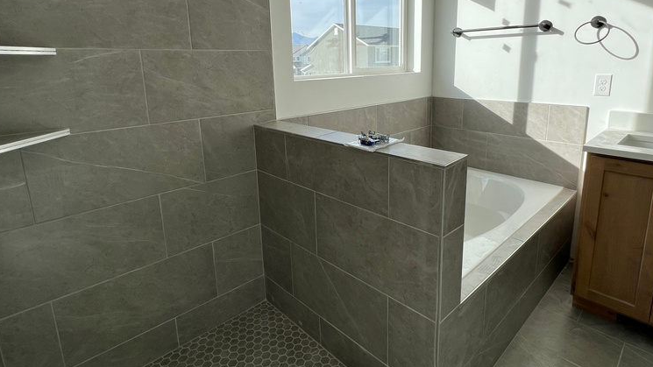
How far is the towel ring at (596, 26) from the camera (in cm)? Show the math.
Edges: (574, 30), (611, 30)
Actual span ≈ 20.9 cm
Apparent span = 611 − 574 = 37 px
Focal length ≈ 370 px
Distance from the camera = focal length × actual span / apparent span = 370 × 20.9 / 37 = 209.0 cm
